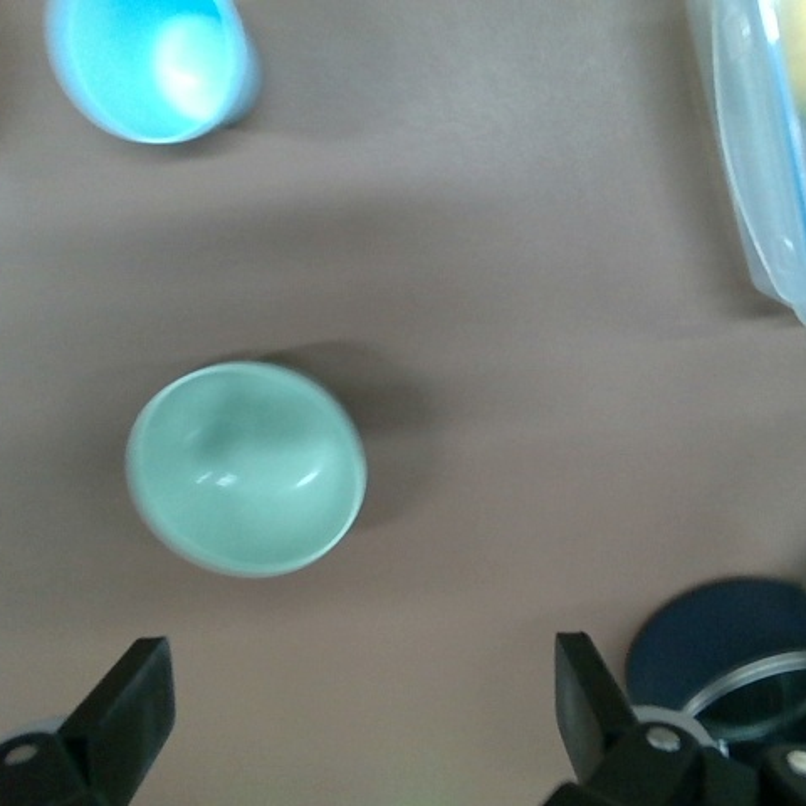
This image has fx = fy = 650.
Rotate the picture 90 degrees anticlockwise: which edge, top or bottom, is the blue bowl at (160, 71) now closer to?

Bottom.

If x were measured rightward from the left edge, which of the blue bowl at (160, 71) and the image centre would have the higher x, the centre or the object?

The centre.

If every pixel's y were replaced by height minus y, which side would the green bowl at (245, 465) land on, right or left?

Left.

